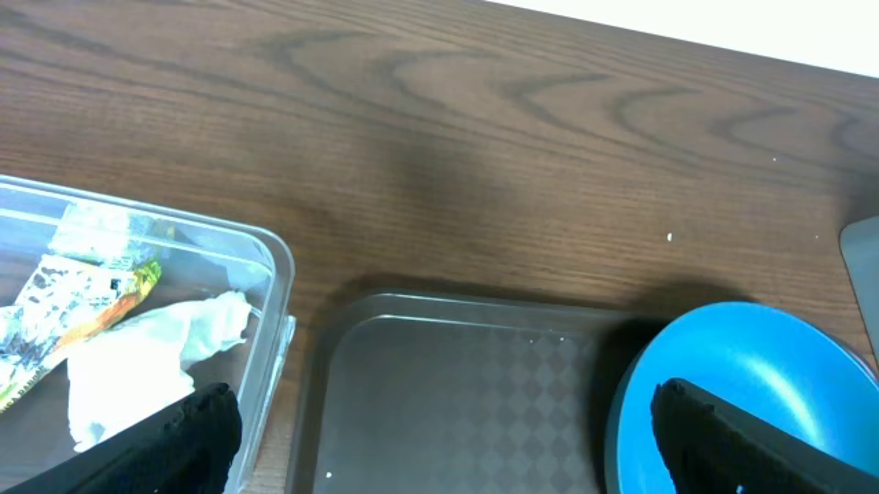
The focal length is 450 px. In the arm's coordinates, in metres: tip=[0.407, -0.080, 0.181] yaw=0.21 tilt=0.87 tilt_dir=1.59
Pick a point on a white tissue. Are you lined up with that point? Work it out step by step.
White tissue: pixel (127, 365)
Going straight down, the gripper lands at: (373, 421)
Gap right in the picture ~ -0.130 m
Gap up in the picture ~ 0.025 m
Picture right, in the arm's axes = (cos(yaw), sin(yaw)) = (cos(0.21), sin(0.21)) = (0.978, 0.208)
Picture up, in the arm's axes = (-sin(yaw), cos(yaw)) = (-0.208, 0.978)
Move = gap right * picture right + gap up * picture up = -0.130 * (0.978, 0.208) + 0.025 * (-0.208, 0.978) = (-0.132, -0.003) m
Target = tip + move = (0.407, -0.080) + (-0.132, -0.003) = (0.275, -0.083) m
Distance to move = sqrt((-0.132)**2 + (-0.003)**2) = 0.132 m
Lined up (within 0.02 m)? 0.132 >= 0.02, so no
